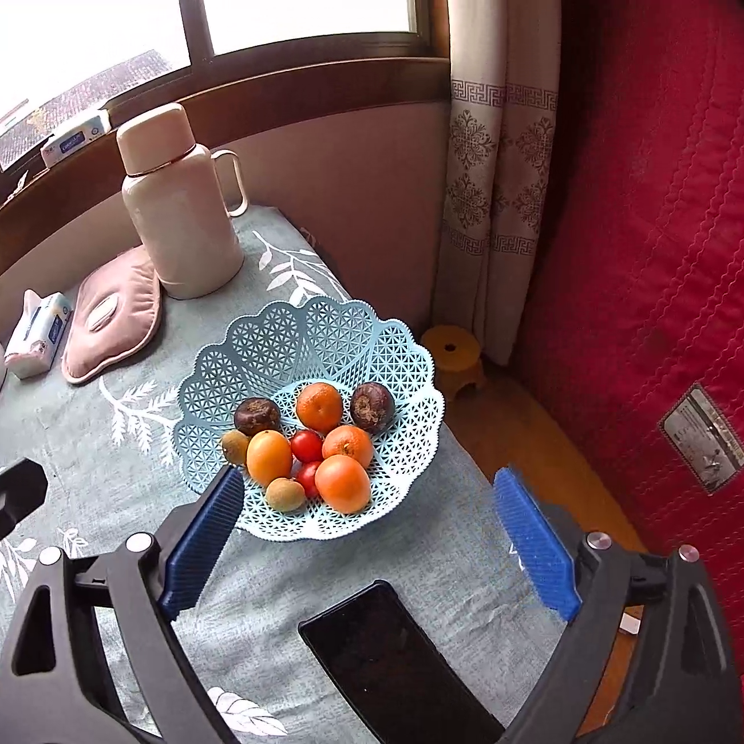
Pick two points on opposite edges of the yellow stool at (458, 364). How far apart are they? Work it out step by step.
Physical size: about 21.9 cm
Edge pixels: (444, 324), (466, 387)
Size in the image = sqrt((466 - 444)^2 + (387 - 324)^2) = 67 px
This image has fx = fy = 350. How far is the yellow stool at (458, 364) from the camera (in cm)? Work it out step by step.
Depth = focal length * physical size / size in the image = 350 * 21.9 / 67 = 114.4 cm
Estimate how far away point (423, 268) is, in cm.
100.8
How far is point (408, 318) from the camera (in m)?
1.140
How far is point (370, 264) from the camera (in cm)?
89.7
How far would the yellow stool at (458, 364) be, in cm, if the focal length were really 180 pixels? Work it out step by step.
Depth = focal length * physical size / size in the image = 180 * 21.9 / 67 = 58.8 cm
